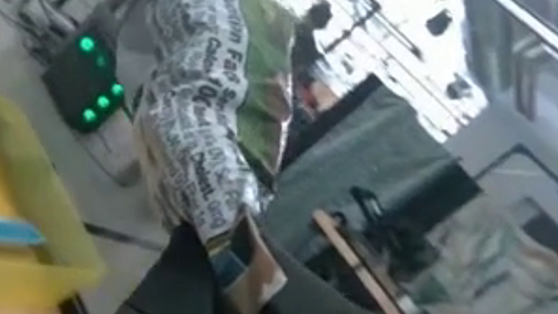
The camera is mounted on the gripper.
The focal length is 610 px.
1. What distance is pixel (168, 40) from the camera at? Spell it out.
Eleven centimetres.
2. Give me the range from the camera to pixel (433, 76). Spell it out.
Four hundred thirty-nine centimetres.
3. Relative to the camera, is the green-and-white bar @ (207, 113) farther off than pixel (425, 247)? Reply YES or NO.
NO.
4. Checking: how far is pixel (350, 14) from my camera right now? Spell it out.
Four hundred thirty-five centimetres.
